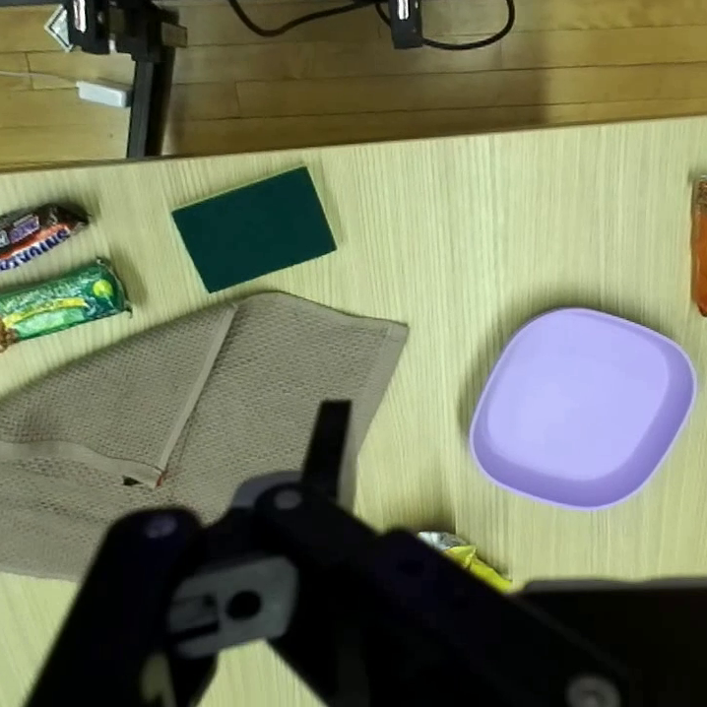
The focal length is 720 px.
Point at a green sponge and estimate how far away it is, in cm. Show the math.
Location: (254, 228)
Opposite edges: (187, 253), (322, 207)
Size in the image = √((322 - 187)² + (253 - 207)²) = 143 px
Actual size ≈ 11.1 cm
Depth = focal length × actual size / size in the image = 720 × 11.1 / 143 = 55.9 cm
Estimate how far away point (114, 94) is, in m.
1.146
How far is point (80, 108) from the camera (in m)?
1.201
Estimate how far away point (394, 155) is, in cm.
56.0
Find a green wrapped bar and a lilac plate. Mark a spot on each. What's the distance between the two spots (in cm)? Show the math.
Green wrapped bar: at (48, 309), depth ≈ 56.1 cm
Lilac plate: at (585, 401), depth ≈ 65.4 cm
Offset in the image plane ≈ 44.8 cm
Depth offset = 65.4 - 56.1 = 9.3 cm
Total distance = √(offset in the image plane² + depth offset²) = √(44.8² + 9.3²) = 45.8 cm
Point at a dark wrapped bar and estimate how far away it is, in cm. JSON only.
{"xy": [7, 240], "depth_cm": 53.9}
